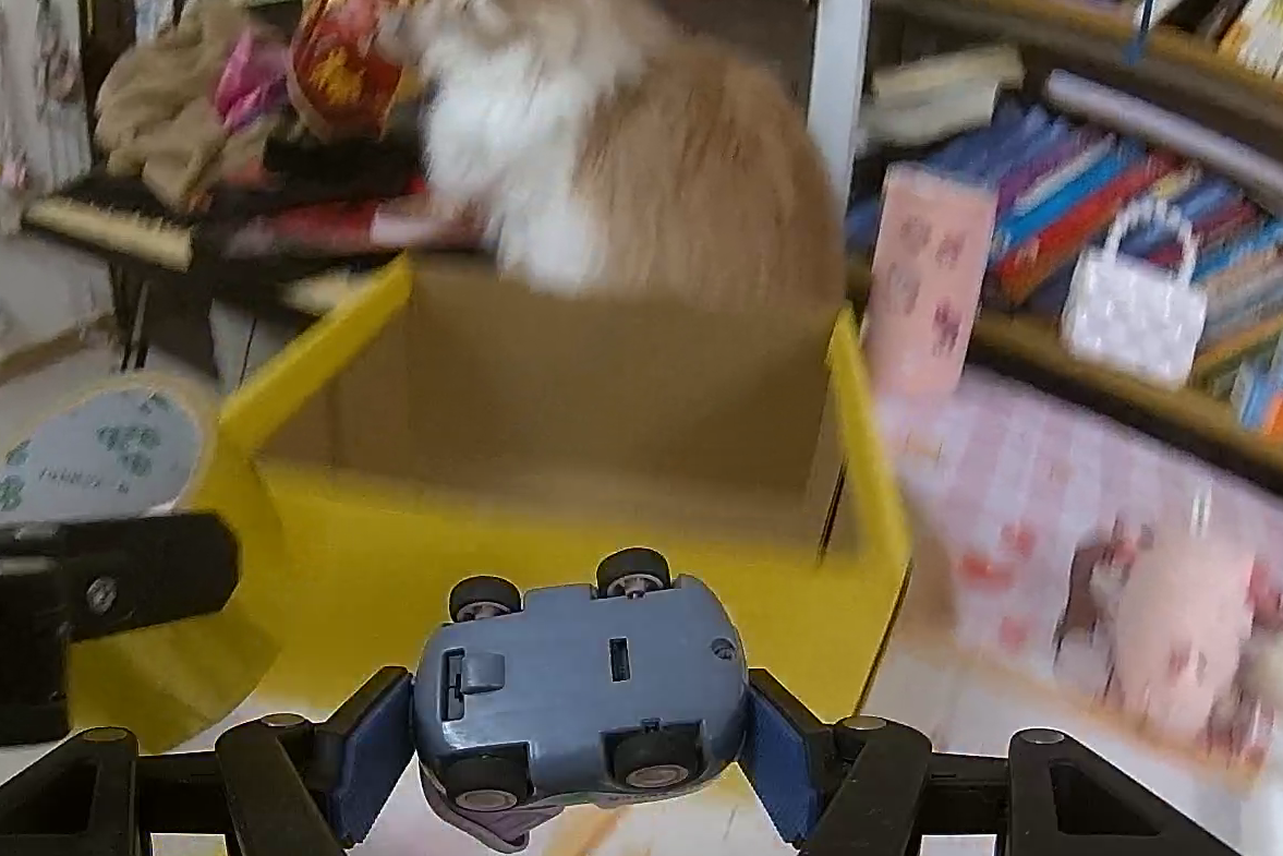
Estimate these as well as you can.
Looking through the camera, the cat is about 505mm away.
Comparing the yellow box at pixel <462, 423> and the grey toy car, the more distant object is the yellow box.
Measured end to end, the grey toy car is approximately 51mm.
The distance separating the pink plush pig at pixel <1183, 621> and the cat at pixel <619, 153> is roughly 432mm.
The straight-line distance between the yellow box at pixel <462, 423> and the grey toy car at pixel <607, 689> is 357mm.
